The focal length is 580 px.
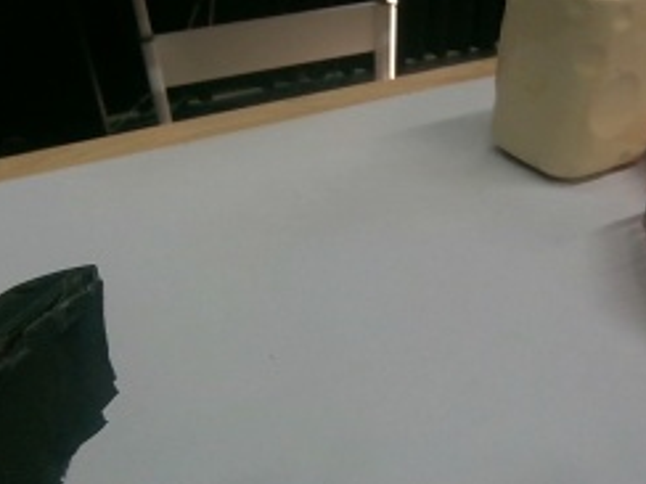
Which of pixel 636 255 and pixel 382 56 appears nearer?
pixel 636 255

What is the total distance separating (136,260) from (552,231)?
8.97 inches

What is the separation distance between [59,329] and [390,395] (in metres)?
0.168

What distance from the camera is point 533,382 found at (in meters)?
0.227

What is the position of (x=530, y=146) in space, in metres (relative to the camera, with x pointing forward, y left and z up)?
(0.366, -0.132, 0.060)

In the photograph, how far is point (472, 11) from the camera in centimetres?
245.3

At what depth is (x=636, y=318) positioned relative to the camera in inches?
10.03

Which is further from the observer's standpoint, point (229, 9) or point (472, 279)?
point (229, 9)

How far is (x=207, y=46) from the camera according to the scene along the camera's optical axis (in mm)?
1708

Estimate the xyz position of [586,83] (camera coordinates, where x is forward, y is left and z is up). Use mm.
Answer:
(321, -147, 89)

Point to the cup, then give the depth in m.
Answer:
[589,64], 0.316 m

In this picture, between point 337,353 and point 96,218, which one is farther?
point 96,218

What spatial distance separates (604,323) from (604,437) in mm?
65

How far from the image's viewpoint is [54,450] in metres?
0.074

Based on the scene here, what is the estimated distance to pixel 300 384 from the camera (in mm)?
231

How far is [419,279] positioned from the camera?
0.938 feet

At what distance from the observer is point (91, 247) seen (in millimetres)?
323

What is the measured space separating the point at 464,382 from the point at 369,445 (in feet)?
0.164
